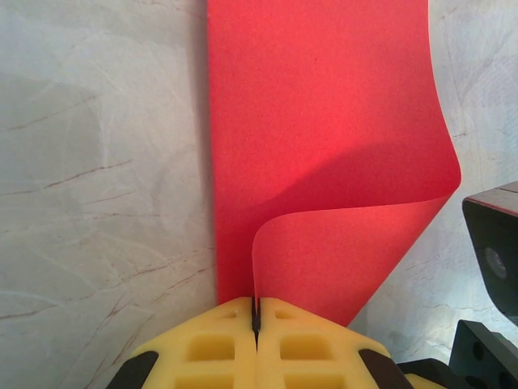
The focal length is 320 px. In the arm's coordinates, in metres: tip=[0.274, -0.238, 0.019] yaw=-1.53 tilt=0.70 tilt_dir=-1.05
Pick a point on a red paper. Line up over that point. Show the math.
Red paper: at (337, 165)
Going straight down, the gripper lands at: (250, 311)
Error right in the image ~ 0.034 m
Error up in the image ~ 0.043 m
Image right, in the arm's axes = (cos(yaw), sin(yaw)) = (cos(-1.53), sin(-1.53)) = (0.041, -0.999)
Image up, in the arm's axes = (-sin(yaw), cos(yaw)) = (0.999, 0.041)
Move = error right * image right + error up * image up = 0.034 * (0.041, -0.999) + 0.043 * (0.999, 0.041) = (0.044, -0.032) m
Goal = tip + move = (0.274, -0.238) + (0.044, -0.032) = (0.318, -0.270) m
Length of the move = sqrt(0.044**2 + (-0.032)**2) = 0.054 m
Lined up before the move (within 0.02 m)? 0.054 >= 0.02, so no
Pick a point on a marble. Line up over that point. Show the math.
Marble: at (107, 245)
Going straight down, the gripper lands at: (250, 311)
Error right in the image ~ -0.038 m
Error up in the image ~ 0.029 m
Image right, in the arm's axes = (cos(yaw), sin(yaw)) = (cos(-1.53), sin(-1.53)) = (0.041, -0.999)
Image up, in the arm's axes = (-sin(yaw), cos(yaw)) = (0.999, 0.041)
Move = error right * image right + error up * image up = -0.038 * (0.041, -0.999) + 0.029 * (0.999, 0.041) = (0.027, 0.039) m
Goal = tip + move = (0.274, -0.238) + (0.027, 0.039) = (0.301, -0.199) m
Length of the move = sqrt(0.027**2 + 0.039**2) = 0.047 m
Lined up before the move (within 0.02 m)? 0.047 >= 0.02, so no
